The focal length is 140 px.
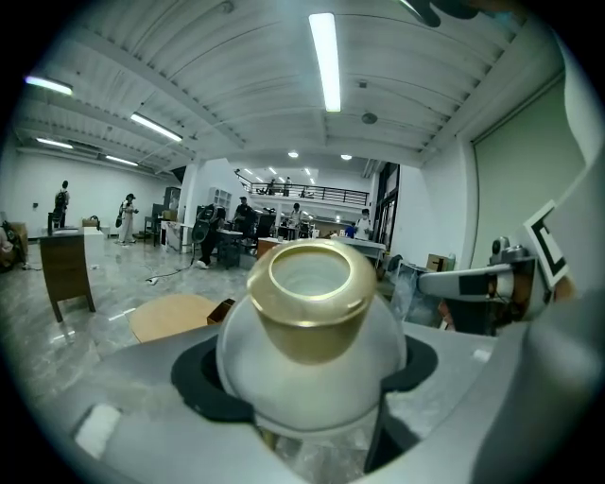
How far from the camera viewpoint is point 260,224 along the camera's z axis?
10.863 feet

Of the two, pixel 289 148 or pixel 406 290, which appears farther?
pixel 289 148

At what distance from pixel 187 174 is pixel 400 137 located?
17.063 feet

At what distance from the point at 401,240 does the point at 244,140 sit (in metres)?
4.033

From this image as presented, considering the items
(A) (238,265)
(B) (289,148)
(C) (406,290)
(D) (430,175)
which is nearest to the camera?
(C) (406,290)

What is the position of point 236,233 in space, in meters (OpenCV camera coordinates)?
(-1.393, -0.244, 2.704)

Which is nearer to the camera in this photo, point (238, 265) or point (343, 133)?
point (343, 133)

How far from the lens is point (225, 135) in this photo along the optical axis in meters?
2.086

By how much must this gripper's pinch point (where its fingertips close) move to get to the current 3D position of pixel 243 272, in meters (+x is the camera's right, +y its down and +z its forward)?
(-1.212, 0.479, 2.483)

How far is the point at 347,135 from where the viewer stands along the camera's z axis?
2.050 metres

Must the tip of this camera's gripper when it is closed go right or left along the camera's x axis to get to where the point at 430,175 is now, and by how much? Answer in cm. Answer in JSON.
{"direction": "right", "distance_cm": 201.8}

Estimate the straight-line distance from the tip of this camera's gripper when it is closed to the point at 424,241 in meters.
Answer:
2.564

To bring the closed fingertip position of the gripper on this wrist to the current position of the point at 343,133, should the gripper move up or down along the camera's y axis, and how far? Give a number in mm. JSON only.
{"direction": "up", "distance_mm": 1948}

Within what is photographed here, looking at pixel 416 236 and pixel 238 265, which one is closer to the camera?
pixel 416 236

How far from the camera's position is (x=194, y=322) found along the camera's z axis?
1.827ft

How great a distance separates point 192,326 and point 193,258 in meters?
2.906

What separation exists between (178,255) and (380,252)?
4699 millimetres

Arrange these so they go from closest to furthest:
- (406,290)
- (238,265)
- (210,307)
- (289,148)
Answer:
(210,307) → (406,290) → (289,148) → (238,265)

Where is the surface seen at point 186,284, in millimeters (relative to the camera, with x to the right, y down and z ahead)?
(-1743, 570, 1694)

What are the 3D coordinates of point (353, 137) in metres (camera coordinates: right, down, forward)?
(0.817, -1.875, 2.072)

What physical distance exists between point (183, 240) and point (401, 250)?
17.332 feet

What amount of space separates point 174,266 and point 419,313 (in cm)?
388.2

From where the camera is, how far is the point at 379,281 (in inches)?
99.72

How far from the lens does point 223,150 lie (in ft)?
9.084

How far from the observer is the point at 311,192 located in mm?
5921

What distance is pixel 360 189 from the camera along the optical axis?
5.738 meters

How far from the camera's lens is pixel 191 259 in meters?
2.711
